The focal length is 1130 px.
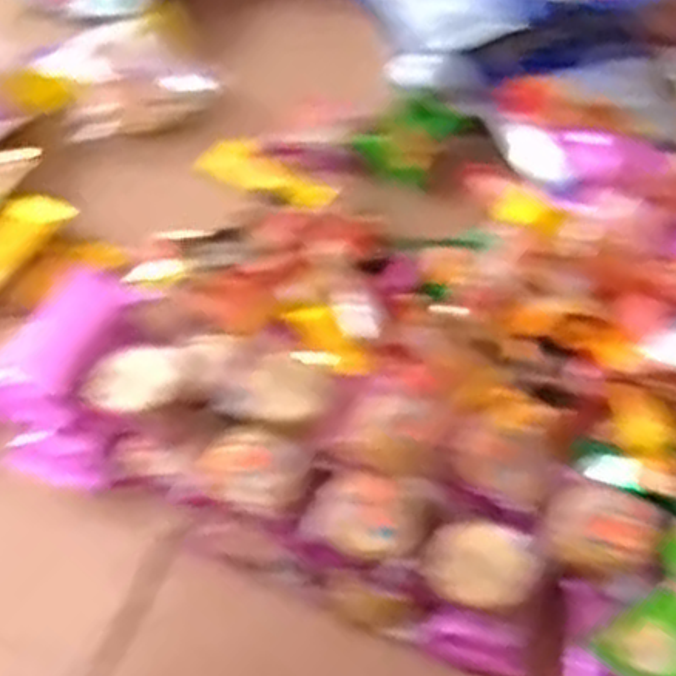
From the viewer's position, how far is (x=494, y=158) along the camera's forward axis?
691mm

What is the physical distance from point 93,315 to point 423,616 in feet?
0.731

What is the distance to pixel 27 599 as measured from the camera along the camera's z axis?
552mm

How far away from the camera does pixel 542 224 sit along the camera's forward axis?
2.030 feet

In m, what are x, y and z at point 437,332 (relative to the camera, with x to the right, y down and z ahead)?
(0.052, -0.003, 0.587)

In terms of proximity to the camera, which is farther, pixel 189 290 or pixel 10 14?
pixel 10 14

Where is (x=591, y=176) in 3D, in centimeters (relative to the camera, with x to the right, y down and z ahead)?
(14.6, -9.3, 65.2)

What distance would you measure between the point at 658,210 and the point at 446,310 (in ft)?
0.458

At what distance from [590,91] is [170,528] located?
364mm

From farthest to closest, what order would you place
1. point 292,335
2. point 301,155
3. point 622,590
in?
point 301,155 → point 292,335 → point 622,590

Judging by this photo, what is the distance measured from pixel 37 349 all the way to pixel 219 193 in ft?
0.584

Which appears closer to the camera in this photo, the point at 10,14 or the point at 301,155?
the point at 301,155

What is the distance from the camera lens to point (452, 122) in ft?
2.279

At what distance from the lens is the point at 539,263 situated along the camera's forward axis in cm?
61.3

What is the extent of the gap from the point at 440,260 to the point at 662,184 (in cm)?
13.7

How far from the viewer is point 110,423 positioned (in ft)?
1.766

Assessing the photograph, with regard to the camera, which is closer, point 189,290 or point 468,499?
point 468,499

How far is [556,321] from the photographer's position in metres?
0.597

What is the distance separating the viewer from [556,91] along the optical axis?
681mm

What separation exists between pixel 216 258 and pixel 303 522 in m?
0.183

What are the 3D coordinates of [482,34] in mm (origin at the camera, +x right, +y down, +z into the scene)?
(86, -181, 675)

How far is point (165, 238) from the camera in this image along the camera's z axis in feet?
2.073

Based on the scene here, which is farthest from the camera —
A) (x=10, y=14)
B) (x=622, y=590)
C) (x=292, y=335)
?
(x=10, y=14)
